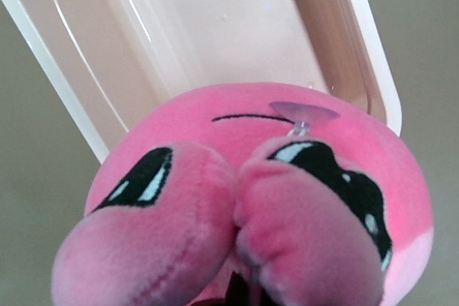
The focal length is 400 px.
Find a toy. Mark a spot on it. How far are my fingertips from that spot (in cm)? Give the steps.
Where the fingertips would meet: pixel (262, 285), depth ≈ 16.4 cm
Toy: pixel (266, 200), depth ≈ 11.4 cm
Ahead = object depth − fingertip depth = 11.4 − 16.4 = -5.0 cm
Right of the fingertips ≈ 0.4 cm
Down from the fingertips ≈ -4.3 cm
Straight-line distance = √(ahead² + right² + down²) = √((-5.0)² + 0.4² + (-4.3)²) = 6.6 cm
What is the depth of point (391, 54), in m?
0.44
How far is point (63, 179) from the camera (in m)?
0.47
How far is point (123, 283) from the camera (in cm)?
9.3
